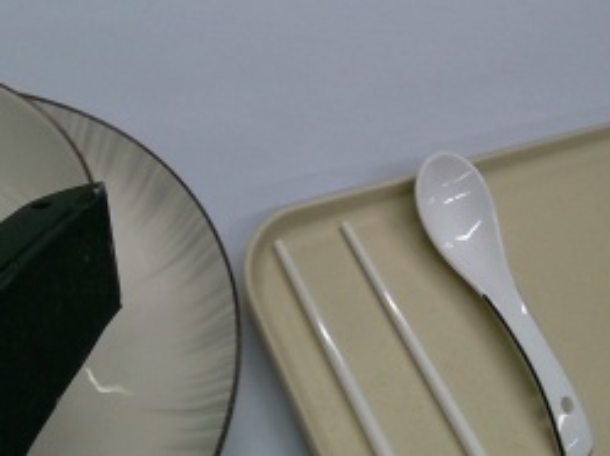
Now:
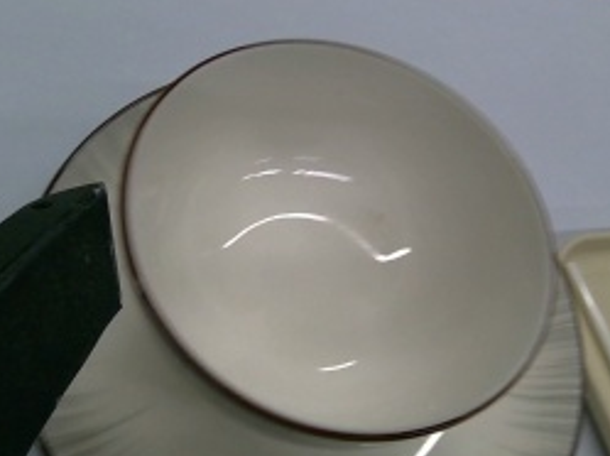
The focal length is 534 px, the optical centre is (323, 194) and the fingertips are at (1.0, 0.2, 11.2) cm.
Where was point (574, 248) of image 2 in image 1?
[275, 224]
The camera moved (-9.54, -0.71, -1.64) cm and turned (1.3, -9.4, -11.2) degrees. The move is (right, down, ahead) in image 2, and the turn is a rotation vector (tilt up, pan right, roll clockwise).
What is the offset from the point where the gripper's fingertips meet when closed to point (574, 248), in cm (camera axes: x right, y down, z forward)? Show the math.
Same point in image 1: (275, 224)
Lens distortion: small
With the camera's turn undone = (275, 224) rotated by (-1.3, 9.4, 11.2) degrees = (356, 235)
Disparity in x = 356 − 574 = -218 px
Pixels from centre = 356 − 323 = 33 px
Depth = (focal length × move right − pixels from centre × move ahead) / disparity = (534 × (-9.54) − 33 × (-1.64)) / (-218) = (-5094.36 − (-54.12)) / (-218) = -5040.24 / (-218) = 23.1 cm
Right of the camera = (x − centre x) × depth / focal length = (574 − 323) × 23.1 / 534 = 10.9 cm
Down from the camera = (y − centre y) × depth / focal length = (248 − 194) × 23.1 / 534 = 2.3 cm
Offset = (right, down, depth) − fingertips = (10.9, 2.3, 23.1) − (1.0, 0.2, 11.2) = (9.9, 2.1, 11.9) cm
If I closed now, would that point be between the fingertips? no
